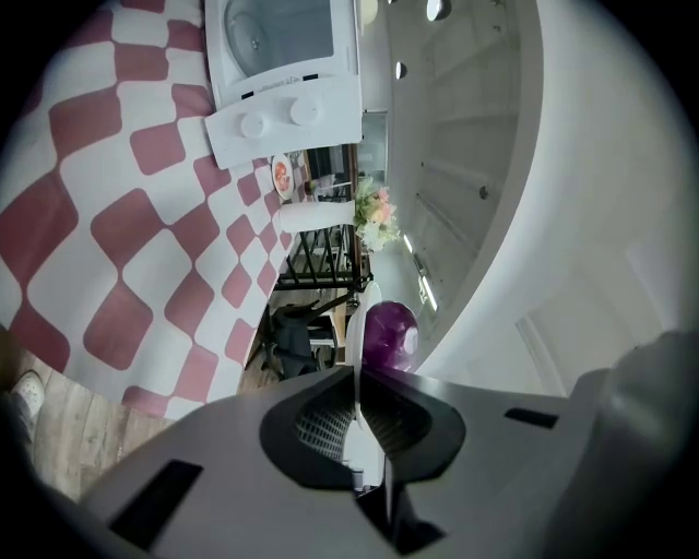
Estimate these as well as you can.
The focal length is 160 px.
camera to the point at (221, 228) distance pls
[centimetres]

24.2

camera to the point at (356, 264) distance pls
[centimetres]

125.4

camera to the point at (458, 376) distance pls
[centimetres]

305.0

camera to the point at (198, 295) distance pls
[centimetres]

19.6

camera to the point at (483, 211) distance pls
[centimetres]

223.2

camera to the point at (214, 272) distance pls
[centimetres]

23.1

